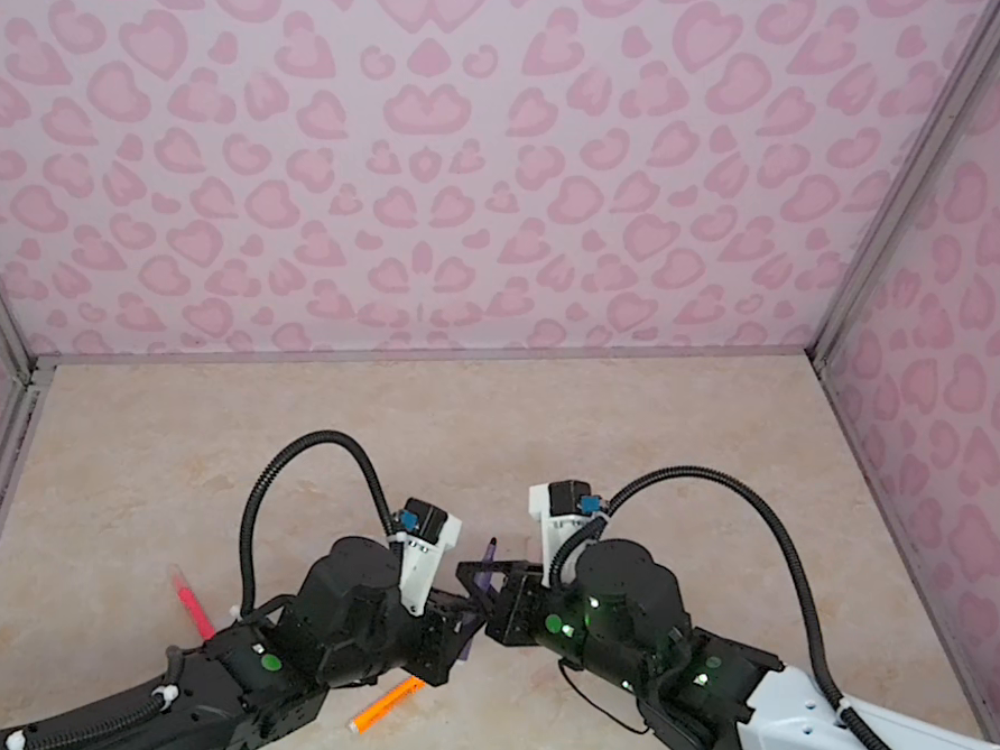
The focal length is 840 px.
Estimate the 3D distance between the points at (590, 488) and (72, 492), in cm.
68.0
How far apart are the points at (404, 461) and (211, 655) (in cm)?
56.1
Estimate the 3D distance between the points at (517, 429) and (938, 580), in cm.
54.7
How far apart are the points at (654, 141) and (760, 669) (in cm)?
67.4
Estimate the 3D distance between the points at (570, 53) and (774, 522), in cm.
57.0
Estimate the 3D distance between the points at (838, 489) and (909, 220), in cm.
35.0
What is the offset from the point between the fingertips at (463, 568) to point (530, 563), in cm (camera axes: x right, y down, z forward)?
5.0, -1.7, -7.5
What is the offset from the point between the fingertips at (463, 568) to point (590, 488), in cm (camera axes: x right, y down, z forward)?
10.4, -8.1, -6.4
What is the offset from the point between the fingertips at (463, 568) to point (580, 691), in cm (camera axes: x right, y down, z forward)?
8.7, 8.4, -10.1
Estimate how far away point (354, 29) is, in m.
0.915
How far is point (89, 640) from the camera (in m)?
0.955
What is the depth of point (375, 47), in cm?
93.0
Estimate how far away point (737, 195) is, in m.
1.066
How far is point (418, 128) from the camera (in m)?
0.999
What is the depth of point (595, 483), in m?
0.729
